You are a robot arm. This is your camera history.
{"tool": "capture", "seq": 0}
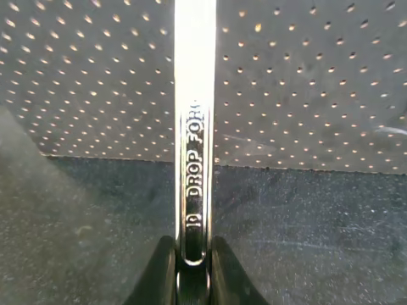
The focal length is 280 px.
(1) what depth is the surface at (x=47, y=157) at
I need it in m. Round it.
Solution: 0.40 m
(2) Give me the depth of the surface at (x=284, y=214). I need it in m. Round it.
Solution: 0.32 m
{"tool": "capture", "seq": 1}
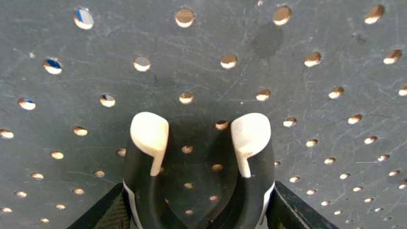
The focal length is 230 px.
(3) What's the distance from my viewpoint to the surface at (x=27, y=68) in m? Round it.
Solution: 0.06 m
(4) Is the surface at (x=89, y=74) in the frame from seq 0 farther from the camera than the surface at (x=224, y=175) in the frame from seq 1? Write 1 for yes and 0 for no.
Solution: 1
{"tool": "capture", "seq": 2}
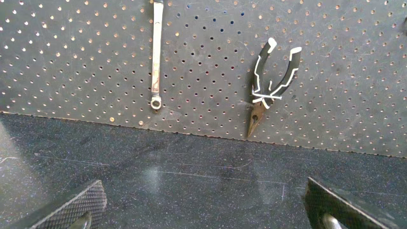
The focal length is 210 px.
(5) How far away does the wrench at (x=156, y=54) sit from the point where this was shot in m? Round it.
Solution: 0.32 m
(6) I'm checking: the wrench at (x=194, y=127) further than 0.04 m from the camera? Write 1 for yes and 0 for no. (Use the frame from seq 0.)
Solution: 1
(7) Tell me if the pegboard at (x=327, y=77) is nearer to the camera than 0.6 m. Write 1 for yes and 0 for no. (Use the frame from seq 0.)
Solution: 1
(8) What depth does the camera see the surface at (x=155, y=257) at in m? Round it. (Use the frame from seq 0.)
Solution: 0.08 m
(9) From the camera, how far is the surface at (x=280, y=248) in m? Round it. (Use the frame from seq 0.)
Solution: 0.30 m
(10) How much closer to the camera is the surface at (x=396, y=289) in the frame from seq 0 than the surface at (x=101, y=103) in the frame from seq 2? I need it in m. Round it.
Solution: 0.09 m
